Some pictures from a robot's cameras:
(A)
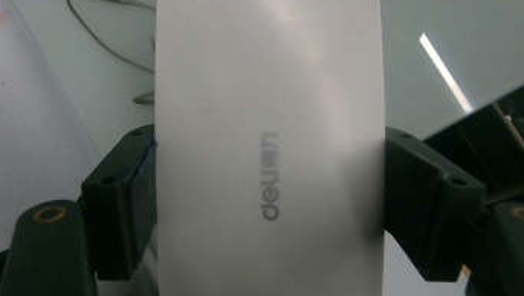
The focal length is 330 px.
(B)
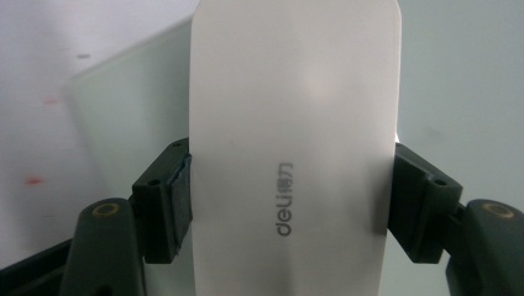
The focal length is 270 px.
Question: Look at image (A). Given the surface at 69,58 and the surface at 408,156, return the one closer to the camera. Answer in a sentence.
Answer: Looking at the surface at 69,58 and the surface at 408,156, what sits nearer the lens is the surface at 408,156.

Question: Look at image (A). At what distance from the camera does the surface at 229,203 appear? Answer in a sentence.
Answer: Relative to the camera, the surface at 229,203 sits at a depth of 8.6 cm.

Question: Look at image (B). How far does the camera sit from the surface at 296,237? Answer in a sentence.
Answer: The picture puts the surface at 296,237 at a depth of 8.7 cm.

